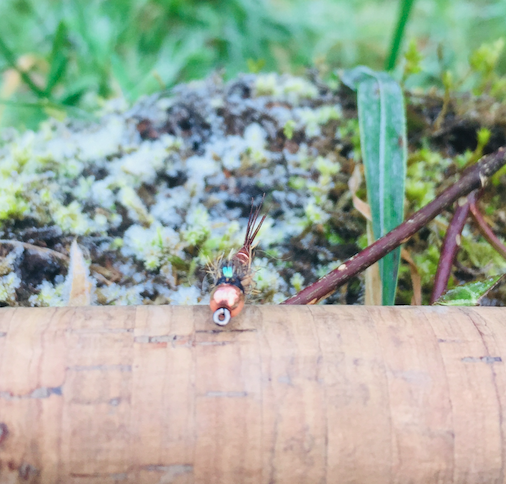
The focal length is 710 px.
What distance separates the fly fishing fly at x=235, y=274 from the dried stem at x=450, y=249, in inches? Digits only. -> 1.1
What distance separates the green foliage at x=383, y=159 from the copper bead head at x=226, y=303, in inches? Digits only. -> 1.4
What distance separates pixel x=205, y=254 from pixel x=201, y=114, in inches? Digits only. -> 1.0
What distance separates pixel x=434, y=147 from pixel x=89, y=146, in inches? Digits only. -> 2.0
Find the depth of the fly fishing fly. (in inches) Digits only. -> 2.8
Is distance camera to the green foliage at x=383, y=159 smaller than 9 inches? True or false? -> true
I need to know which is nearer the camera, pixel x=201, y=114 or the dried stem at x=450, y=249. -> dried stem at x=450, y=249
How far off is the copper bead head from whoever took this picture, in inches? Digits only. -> 2.6
